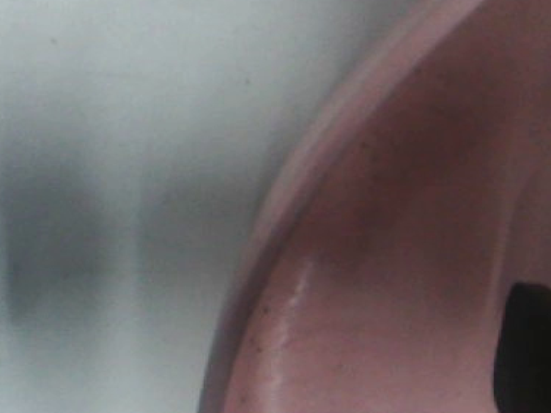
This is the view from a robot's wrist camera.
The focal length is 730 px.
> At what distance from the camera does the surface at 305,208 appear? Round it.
Approximately 5 inches.
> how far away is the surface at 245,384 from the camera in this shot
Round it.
Approximately 5 inches.
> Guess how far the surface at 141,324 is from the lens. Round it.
Approximately 5 inches.
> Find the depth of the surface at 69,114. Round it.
Approximately 5 inches.
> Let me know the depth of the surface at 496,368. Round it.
Approximately 5 inches.
